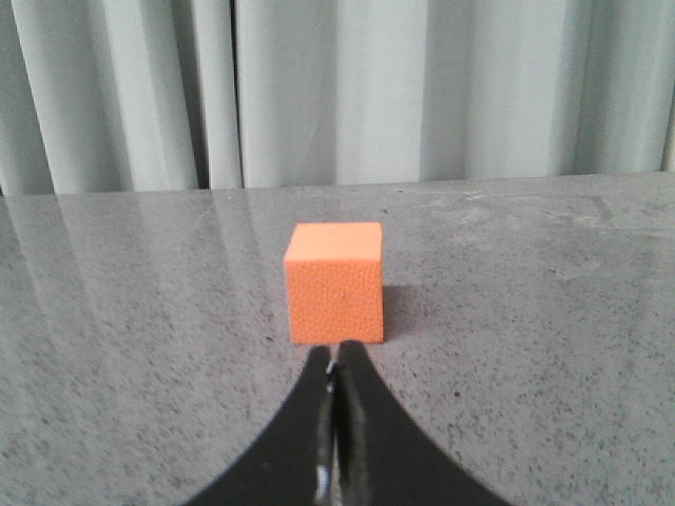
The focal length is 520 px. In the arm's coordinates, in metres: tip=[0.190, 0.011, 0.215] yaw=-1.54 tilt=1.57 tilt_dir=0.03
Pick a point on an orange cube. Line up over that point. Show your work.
Orange cube: pixel (333, 258)
Where the gripper would land: below the image
Gap right in the image ≈ -0.008 m
Gap up in the image ≈ 0.189 m
Image right, in the arm's axes = (cos(yaw), sin(yaw)) = (cos(-1.54), sin(-1.54)) = (0.031, -1.000)
Image up, in the arm's axes = (-sin(yaw), cos(yaw)) = (1.000, 0.031)
Move = gap right × image right + gap up × image up = -0.008 × (0.031, -1.000) + 0.189 × (1.000, 0.031) = (0.189, 0.014) m
New position = tip + move = (0.190, 0.011) + (0.189, 0.014) = (0.379, 0.025) m
Length of the move = √(0.189² + 0.014²) = 0.190 m
Lined up already (within 0.02 m)? 0.190 ≥ 0.02, so no
